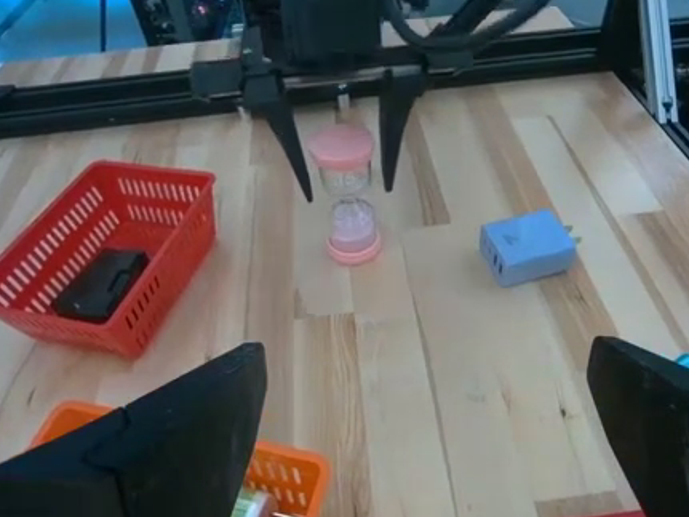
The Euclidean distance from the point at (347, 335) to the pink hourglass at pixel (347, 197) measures 9.8cm.
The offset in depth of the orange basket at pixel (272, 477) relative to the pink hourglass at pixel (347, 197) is -11.3cm.
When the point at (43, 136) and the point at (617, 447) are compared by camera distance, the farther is the point at (43, 136).
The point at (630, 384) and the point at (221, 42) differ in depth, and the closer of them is the point at (630, 384).
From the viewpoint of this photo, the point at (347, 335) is 36.4cm away.
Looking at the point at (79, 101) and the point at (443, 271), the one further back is the point at (79, 101).
